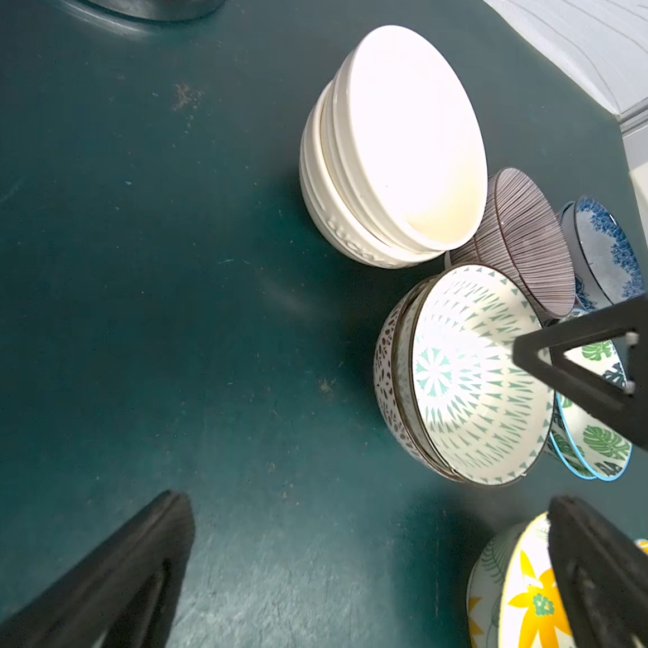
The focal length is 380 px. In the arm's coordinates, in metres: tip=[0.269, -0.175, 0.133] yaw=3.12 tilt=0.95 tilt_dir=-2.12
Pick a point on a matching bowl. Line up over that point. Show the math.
Matching bowl: at (382, 378)
Spot straight below the gripper: (232, 475)
Gap right in the picture ~ 0.065 m
Gap up in the picture ~ 0.045 m
Picture right, in the arm's axes = (cos(yaw), sin(yaw)) = (cos(3.12), sin(3.12)) = (-1.000, 0.022)
Picture up, in the arm's axes = (-sin(yaw), cos(yaw)) = (-0.022, -1.000)
Move = gap right * picture right + gap up * picture up = 0.065 * (-1.000, 0.022) + 0.045 * (-0.022, -1.000) = (-0.066, -0.044) m
Goal = tip + move = (0.269, -0.175) + (-0.066, -0.044) = (0.203, -0.219) m
Length of the move = sqrt((-0.066)**2 + (-0.044)**2) = 0.079 m
Lined up before moving (within 0.02 m)? 0.079 >= 0.02, so no
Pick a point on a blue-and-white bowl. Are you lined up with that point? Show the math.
Blue-and-white bowl: at (604, 250)
Spot straight below the gripper: (232, 475)
Gap right in the picture ~ 0.324 m
Gap up in the picture ~ 0.180 m
Picture right, in the arm's axes = (cos(yaw), sin(yaw)) = (cos(3.12), sin(3.12)) = (-1.000, 0.022)
Picture up, in the arm's axes = (-sin(yaw), cos(yaw)) = (-0.022, -1.000)
Move = gap right * picture right + gap up * picture up = 0.324 * (-1.000, 0.022) + 0.180 * (-0.022, -1.000) = (-0.328, -0.173) m
Goal = tip + move = (0.269, -0.175) + (-0.328, -0.173) = (-0.059, -0.348) m
Length of the move = sqrt((-0.328)**2 + (-0.173)**2) = 0.371 m
Lined up (within 0.02 m)? 0.371 >= 0.02, so no
